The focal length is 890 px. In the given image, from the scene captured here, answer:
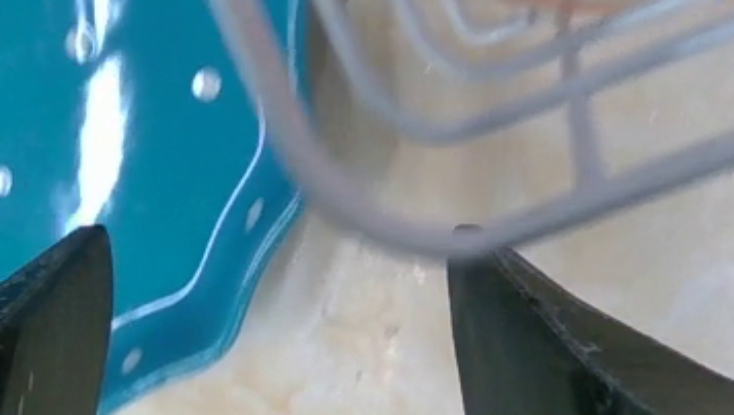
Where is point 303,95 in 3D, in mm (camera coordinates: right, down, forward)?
(-15, -26, 206)

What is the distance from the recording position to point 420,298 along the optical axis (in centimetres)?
23.4

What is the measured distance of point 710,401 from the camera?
8.3 cm

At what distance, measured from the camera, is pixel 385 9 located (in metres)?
0.217

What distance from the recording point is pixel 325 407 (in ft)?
0.812

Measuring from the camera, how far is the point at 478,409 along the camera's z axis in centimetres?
13.1

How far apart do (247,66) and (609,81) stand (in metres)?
0.086

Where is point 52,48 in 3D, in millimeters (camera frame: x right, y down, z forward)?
(-84, -42, 228)

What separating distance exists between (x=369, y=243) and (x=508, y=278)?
115mm

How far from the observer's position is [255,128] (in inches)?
8.64

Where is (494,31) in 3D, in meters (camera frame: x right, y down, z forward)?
(0.030, -0.042, 0.213)

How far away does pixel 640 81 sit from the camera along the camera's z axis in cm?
20.9

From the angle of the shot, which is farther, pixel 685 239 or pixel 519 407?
pixel 685 239

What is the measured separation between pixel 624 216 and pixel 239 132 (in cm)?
9.5

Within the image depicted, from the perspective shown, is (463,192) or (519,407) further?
(463,192)

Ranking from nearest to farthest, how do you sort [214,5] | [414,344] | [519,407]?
[519,407]
[214,5]
[414,344]

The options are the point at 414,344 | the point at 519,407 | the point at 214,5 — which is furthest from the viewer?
the point at 414,344

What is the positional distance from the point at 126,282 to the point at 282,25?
8.5 centimetres

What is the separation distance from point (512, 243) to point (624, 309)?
0.031 meters

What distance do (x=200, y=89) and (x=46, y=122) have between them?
4.7 centimetres

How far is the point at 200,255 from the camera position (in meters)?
0.232

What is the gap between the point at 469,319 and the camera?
13.4cm

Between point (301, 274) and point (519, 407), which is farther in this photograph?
point (301, 274)
